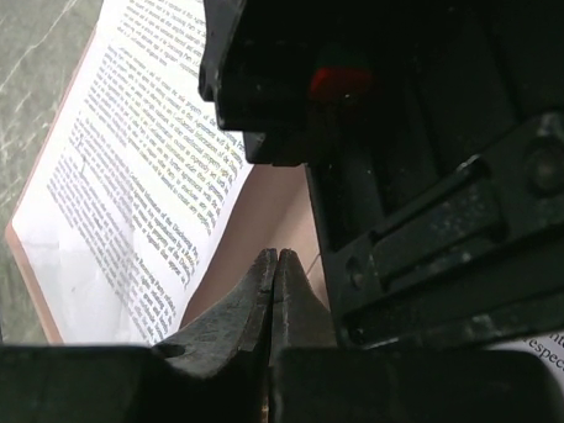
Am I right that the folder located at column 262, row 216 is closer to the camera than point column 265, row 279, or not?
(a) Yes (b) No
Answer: (b) No
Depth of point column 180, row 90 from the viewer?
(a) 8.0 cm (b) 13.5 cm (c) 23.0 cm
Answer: (c) 23.0 cm
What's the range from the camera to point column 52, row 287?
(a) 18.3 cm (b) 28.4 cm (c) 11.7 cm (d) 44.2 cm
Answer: (b) 28.4 cm
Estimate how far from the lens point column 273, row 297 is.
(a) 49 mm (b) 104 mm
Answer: (b) 104 mm
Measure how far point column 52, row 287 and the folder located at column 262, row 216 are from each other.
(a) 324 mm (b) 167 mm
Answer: (b) 167 mm
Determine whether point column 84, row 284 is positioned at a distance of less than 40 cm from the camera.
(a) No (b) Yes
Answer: (b) Yes
